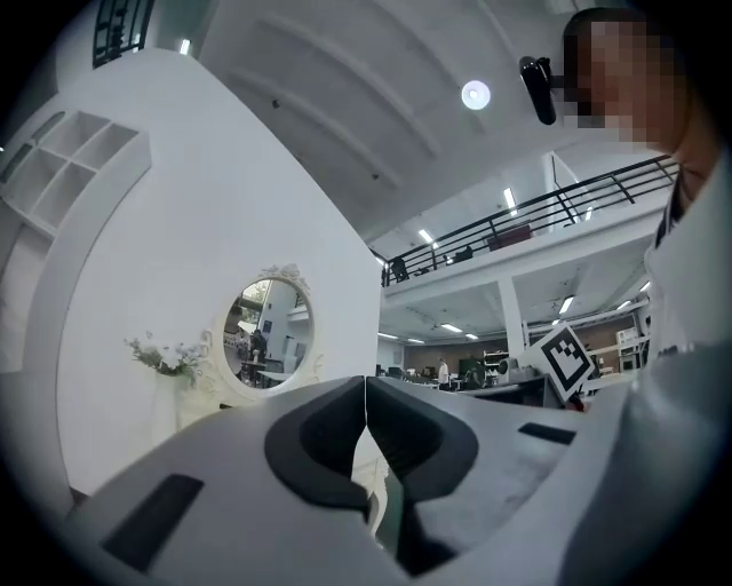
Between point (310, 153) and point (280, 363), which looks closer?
point (280, 363)

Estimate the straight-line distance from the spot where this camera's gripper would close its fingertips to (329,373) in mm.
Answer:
937

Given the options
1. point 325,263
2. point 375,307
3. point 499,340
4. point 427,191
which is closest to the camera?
point 325,263

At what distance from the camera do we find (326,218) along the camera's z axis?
4.047 ft

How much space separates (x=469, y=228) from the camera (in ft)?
10.00

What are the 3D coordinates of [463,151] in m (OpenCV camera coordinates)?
(2.306, -3.187, 2.917)

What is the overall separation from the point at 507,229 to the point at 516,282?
3.296 feet

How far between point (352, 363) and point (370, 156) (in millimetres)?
4336

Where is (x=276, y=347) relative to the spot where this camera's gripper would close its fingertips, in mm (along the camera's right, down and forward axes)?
(-411, 206, 641)

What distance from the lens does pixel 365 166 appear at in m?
3.65

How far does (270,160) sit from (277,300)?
101.7cm

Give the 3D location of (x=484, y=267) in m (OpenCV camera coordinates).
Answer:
(2.028, -0.421, 2.491)

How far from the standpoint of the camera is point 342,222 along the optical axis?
53.63 inches

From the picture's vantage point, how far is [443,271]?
9.672ft

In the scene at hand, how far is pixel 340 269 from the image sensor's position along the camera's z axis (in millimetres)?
1192

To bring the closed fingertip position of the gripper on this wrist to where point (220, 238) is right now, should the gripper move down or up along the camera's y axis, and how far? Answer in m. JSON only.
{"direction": "up", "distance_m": 0.313}

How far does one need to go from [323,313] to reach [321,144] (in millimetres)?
4271

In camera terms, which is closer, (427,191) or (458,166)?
(458,166)

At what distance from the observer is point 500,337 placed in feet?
17.34

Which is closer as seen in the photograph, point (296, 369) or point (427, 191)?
point (296, 369)

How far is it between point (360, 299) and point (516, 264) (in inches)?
102.98

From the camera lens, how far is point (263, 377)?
668 mm

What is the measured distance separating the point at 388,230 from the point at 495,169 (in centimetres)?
345.2

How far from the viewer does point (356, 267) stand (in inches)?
52.20

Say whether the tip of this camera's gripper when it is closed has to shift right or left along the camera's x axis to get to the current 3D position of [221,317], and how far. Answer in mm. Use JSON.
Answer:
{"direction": "left", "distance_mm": 598}

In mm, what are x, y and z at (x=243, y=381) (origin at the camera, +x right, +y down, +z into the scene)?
(-499, 376, 598)

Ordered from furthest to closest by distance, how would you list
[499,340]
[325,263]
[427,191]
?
[499,340] → [427,191] → [325,263]
